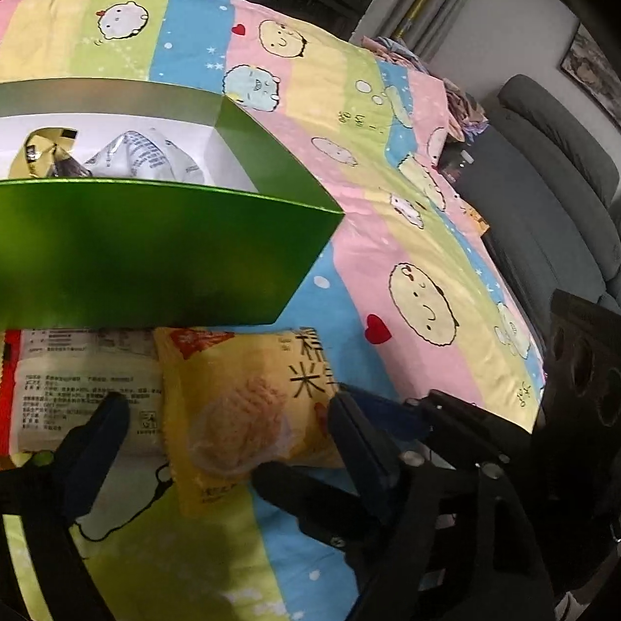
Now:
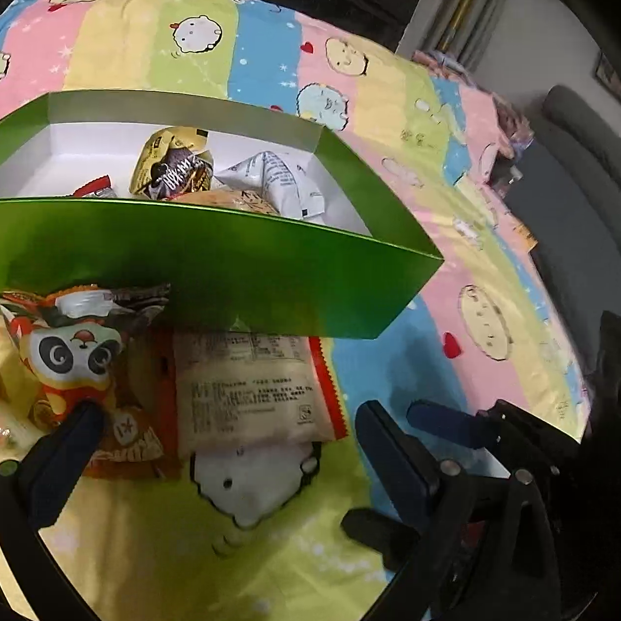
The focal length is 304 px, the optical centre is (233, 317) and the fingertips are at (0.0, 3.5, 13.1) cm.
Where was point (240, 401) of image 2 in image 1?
[71, 398]
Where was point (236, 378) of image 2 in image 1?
[70, 372]
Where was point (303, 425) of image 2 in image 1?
[144, 434]
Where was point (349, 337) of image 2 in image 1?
[241, 324]
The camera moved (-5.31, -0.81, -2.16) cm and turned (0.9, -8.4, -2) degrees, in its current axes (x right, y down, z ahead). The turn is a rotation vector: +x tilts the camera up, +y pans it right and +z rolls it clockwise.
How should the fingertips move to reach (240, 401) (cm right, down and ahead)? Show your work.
Same point in image 1: (71, 398)
Lens distortion: too large to triangulate
Estimated depth: about 14.2 cm
Right of the camera = (x - centre x) * depth / focal length = (240 - 233) * 14.2 / 304 = 0.3 cm
Down from the camera = (y - centre y) * depth / focal length = (401 - 317) * 14.2 / 304 = 3.9 cm
From the fingertips = (right, down, depth) - fingertips = (0.3, 3.9, 14.2) - (0.0, 3.5, 13.1) = (0.3, 0.4, 1.1) cm
Is that point where the fingertips would close? maybe
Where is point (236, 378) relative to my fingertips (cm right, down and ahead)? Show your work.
Same point in image 1: (70, 372)
Lens distortion: too large to triangulate
Estimated depth: about 14.8 cm
Right of the camera = (x - centre x) * depth / focal length = (236 - 233) * 14.8 / 304 = 0.1 cm
Down from the camera = (y - centre y) * depth / focal length = (378 - 317) * 14.8 / 304 = 3.0 cm
From the fingertips = (right, down, depth) - fingertips = (0.1, 3.0, 14.8) - (0.0, 3.5, 13.1) = (0.1, -0.5, 1.7) cm
Is that point where the fingertips would close? no
